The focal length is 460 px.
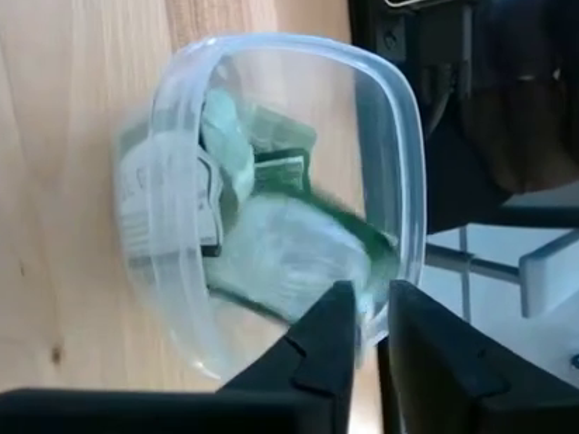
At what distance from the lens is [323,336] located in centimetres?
7.4

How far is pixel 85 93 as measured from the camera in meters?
0.130

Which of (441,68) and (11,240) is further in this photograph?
(441,68)

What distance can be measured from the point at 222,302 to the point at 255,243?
0.017 metres

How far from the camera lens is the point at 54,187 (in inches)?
4.94

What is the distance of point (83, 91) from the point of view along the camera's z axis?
0.130 meters

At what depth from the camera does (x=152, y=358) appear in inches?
5.73

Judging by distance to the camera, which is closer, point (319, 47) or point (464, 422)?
point (464, 422)

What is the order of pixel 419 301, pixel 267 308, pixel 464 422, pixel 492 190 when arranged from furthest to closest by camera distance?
pixel 492 190, pixel 267 308, pixel 419 301, pixel 464 422

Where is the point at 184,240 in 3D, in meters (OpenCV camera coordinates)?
(-0.022, 0.005, 0.098)

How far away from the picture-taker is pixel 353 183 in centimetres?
21.4

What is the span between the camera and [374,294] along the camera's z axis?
12.2cm

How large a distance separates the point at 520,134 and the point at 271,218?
23.28 inches

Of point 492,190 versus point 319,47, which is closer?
point 319,47

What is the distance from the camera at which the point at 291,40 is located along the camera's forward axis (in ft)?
0.361

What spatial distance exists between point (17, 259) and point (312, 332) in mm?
86

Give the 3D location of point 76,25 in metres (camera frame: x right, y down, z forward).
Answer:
(-0.058, -0.053, 0.128)

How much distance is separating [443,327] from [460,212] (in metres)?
0.669

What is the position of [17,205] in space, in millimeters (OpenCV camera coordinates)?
(-69, -3, 120)

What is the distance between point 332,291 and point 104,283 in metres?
0.074

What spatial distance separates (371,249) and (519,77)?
571 millimetres

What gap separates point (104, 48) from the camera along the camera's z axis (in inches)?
5.26

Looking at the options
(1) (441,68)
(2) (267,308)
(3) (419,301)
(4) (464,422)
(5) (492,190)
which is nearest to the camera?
(4) (464,422)
